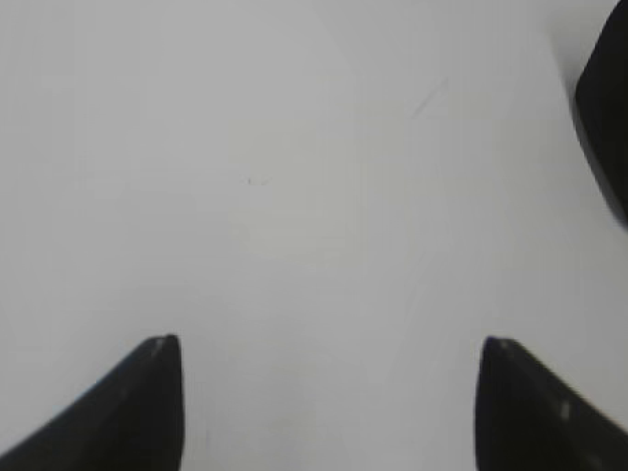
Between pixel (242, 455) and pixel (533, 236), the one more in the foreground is pixel (242, 455).
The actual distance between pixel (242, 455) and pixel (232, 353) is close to 5.7 centimeters.
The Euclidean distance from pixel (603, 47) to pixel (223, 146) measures 29.0 centimeters.
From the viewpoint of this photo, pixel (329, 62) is 55.1 centimeters away.
